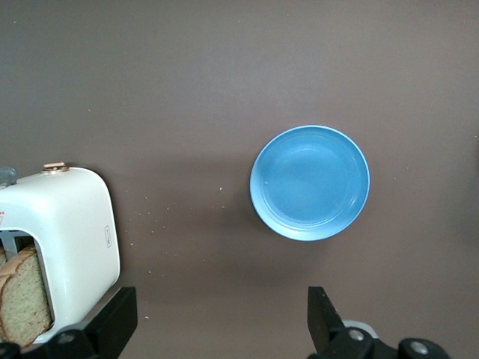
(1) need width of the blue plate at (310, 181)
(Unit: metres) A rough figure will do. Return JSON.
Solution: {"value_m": 0.20}
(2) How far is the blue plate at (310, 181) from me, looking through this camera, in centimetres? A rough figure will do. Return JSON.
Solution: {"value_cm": 50}
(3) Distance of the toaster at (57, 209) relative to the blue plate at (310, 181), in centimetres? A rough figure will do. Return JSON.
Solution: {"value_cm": 38}
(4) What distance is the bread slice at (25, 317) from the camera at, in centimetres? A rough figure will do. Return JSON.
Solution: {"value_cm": 37}
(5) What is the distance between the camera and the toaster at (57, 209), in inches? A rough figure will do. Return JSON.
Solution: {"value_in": 15}
